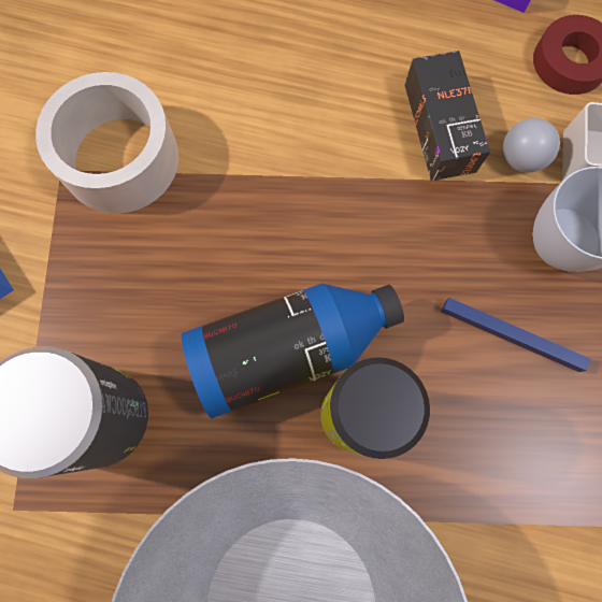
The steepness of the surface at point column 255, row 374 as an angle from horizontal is 32 degrees.
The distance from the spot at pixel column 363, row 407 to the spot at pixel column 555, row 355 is 20.6 cm.
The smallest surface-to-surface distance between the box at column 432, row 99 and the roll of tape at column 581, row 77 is 7.8 cm.
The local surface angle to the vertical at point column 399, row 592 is 31 degrees.
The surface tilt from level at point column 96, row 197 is 90 degrees.
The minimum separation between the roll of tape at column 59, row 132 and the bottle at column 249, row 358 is 12.1 cm.
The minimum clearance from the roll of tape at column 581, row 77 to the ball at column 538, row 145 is 5.4 cm.
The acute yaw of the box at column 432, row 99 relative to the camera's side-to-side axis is 79 degrees.
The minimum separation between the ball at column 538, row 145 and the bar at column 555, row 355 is 12.3 cm.
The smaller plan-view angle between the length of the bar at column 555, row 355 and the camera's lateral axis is 25 degrees.
